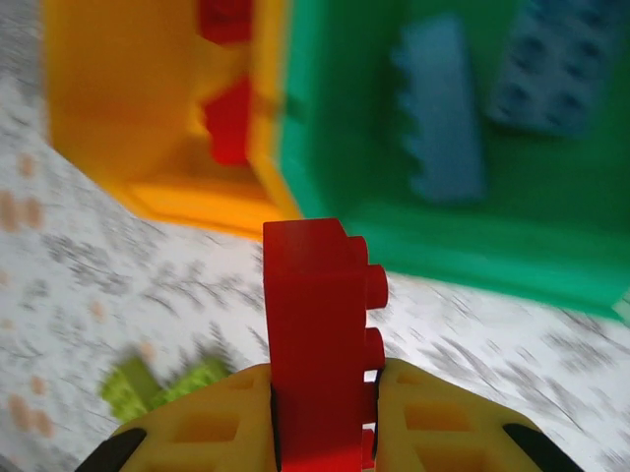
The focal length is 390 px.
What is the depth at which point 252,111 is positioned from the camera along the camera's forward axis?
170 mm

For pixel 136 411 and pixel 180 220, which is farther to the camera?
pixel 136 411

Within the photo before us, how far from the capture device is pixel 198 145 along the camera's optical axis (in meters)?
0.227

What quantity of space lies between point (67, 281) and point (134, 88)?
0.650 ft

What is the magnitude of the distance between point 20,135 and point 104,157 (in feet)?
0.640

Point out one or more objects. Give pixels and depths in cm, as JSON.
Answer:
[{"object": "green bin", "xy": [551, 236], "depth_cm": 12.8}, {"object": "red brick", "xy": [315, 315], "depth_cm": 7.2}]

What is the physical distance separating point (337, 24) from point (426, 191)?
0.210ft

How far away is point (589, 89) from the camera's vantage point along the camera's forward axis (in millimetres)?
127

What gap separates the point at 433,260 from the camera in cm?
13.9

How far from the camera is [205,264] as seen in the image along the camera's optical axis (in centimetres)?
24.1

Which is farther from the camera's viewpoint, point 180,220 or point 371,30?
point 180,220

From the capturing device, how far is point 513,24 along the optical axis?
0.146 m

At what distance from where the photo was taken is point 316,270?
0.232 feet

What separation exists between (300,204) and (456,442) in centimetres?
8.8

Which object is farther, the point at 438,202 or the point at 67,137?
the point at 67,137

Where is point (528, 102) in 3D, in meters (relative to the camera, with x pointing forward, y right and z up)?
(0.134, 0.074, 0.047)

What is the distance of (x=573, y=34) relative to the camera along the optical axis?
12.5 cm

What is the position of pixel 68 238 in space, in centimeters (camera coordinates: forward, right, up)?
(30.3, -19.9, -0.2)
